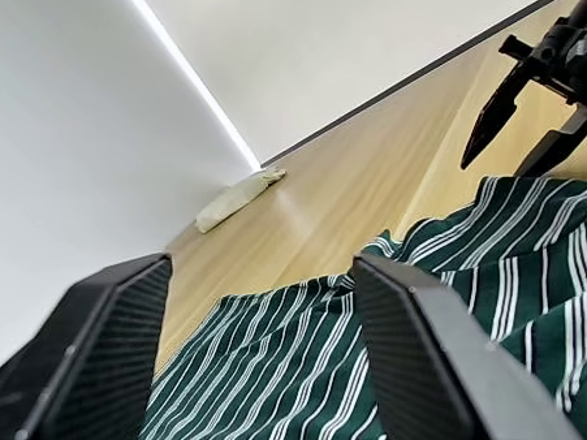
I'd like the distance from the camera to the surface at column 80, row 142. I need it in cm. approx. 73.9 centimeters
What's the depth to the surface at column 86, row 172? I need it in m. approx. 0.739 meters
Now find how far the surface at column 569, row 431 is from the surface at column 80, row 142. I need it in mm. approx. 843 millimeters
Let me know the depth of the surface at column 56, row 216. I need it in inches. approx. 26.7 inches
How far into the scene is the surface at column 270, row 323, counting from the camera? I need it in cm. approx. 36.5 centimeters
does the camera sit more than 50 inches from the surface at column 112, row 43 no
